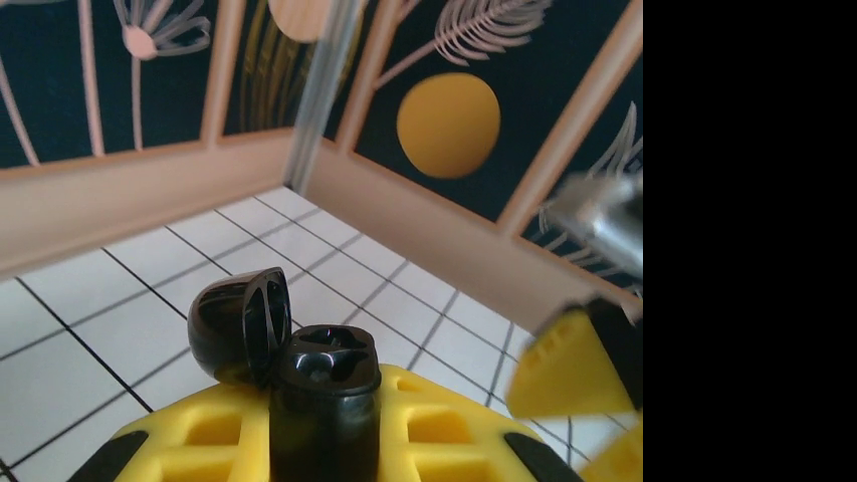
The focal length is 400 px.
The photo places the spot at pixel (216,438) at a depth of 2.8 inches.
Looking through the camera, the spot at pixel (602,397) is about 7.8 inches away.
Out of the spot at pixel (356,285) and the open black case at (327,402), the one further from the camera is the spot at pixel (356,285).
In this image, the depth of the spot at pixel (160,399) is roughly 14.7 inches.
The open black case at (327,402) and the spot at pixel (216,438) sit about 0.8 inches from each other.
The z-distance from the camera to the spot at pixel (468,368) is 21.0 inches.
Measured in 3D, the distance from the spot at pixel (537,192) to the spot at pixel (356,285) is 13.3 inches.
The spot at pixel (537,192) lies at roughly 25.5 inches from the camera.
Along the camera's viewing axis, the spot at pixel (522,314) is 28.2 inches out.
